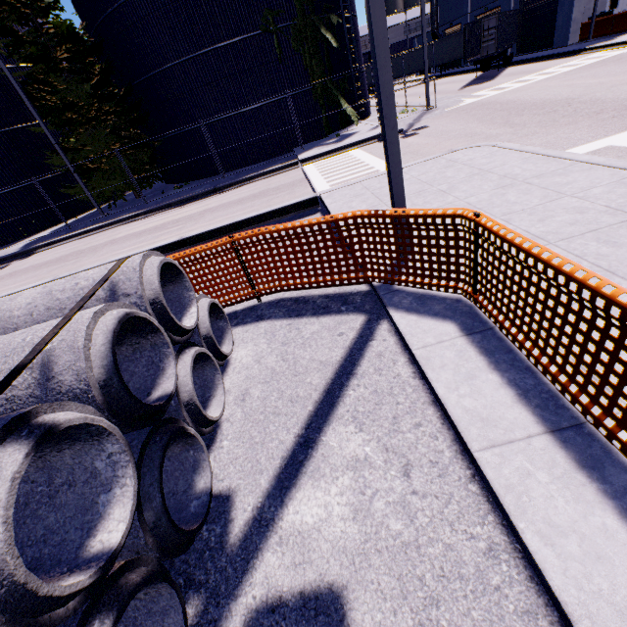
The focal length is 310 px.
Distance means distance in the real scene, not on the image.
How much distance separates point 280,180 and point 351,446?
13.8m

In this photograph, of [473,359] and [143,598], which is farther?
[473,359]

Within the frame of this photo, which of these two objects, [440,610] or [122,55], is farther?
[122,55]

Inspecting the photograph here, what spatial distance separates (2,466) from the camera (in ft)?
4.58

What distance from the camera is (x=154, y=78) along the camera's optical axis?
18.5 m

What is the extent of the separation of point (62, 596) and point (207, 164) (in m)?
23.2

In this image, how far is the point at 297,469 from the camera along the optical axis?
292 centimetres

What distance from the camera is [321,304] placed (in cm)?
505

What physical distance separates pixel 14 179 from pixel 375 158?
79.3ft

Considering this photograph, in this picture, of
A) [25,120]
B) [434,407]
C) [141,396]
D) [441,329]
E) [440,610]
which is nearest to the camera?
[440,610]

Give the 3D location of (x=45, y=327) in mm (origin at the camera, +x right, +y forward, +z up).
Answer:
(-1983, 2320, -105)

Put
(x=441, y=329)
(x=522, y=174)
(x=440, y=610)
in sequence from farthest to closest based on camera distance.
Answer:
(x=522, y=174)
(x=441, y=329)
(x=440, y=610)

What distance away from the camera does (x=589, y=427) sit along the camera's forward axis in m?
2.40

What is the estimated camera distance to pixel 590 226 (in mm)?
4496

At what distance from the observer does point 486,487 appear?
239 centimetres

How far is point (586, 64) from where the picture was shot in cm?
1742

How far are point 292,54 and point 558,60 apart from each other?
62.0ft

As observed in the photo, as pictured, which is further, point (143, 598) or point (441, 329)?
point (441, 329)

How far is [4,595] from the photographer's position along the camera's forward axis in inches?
50.4

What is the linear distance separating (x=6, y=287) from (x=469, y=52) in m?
34.1

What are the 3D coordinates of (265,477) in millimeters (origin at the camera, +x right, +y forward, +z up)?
(-455, 2943, -1541)

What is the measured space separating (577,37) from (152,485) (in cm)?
4141

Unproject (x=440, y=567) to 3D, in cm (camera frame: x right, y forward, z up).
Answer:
(85, 210, -170)
